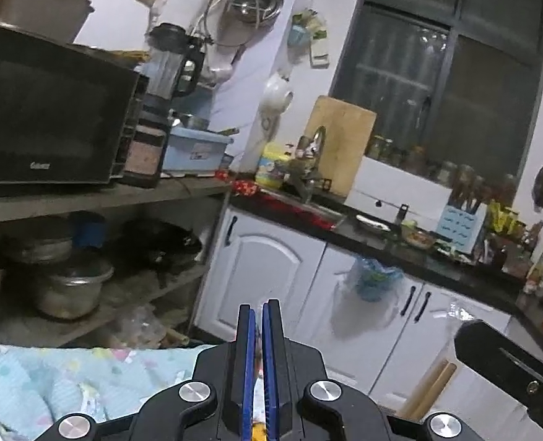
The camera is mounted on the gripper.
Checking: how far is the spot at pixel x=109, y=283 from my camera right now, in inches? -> The spot at pixel x=109, y=283 sits about 44 in away.
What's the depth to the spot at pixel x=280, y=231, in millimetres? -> Estimated at 1479 mm.
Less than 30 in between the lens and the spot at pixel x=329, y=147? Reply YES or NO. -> NO.
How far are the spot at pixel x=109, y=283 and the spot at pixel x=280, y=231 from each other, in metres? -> roughly 0.67 m
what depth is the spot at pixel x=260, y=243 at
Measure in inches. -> 59 in from the camera.
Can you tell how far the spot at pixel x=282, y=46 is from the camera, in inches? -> It's roughly 67 in from the lens.
